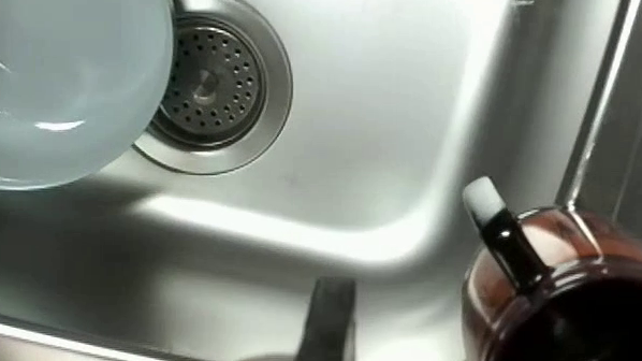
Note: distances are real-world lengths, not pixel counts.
### What is the distance between the spot at pixel (544, 65) and the spot at pixel (144, 237), measured point to point?
284 mm.

### what is distance between the spot at pixel (165, 32) and the spot at pixel (34, 5)
97 mm.

### Roughly how far is the pale bowl located at (0, 20) from the spot at pixel (406, 213) in the actual scene?
277 mm.

